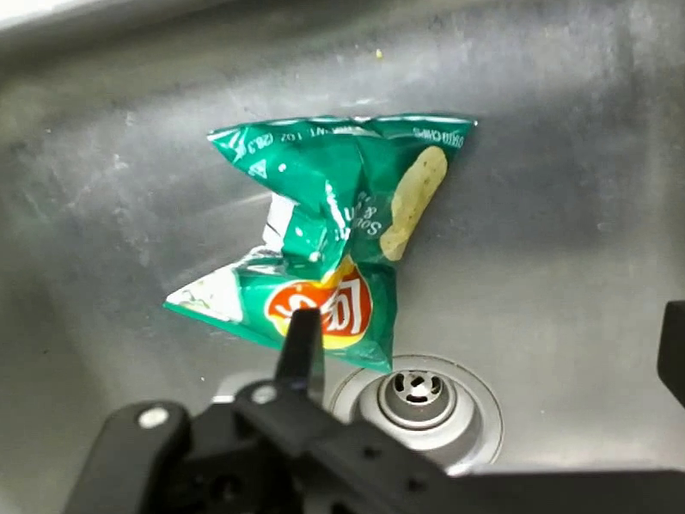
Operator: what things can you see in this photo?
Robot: chip bag, metal sink, drain, black gripper
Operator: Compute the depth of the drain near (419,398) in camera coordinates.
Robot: 43.2 cm
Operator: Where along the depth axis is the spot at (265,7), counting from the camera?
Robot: 30.7 cm
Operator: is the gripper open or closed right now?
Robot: it looks open
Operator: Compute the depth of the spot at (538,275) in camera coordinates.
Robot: 35.6 cm
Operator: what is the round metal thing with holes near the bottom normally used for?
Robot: it lets water drain out of the sink while catching bits of food.
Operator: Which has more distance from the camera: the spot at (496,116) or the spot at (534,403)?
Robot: The spot at (534,403)
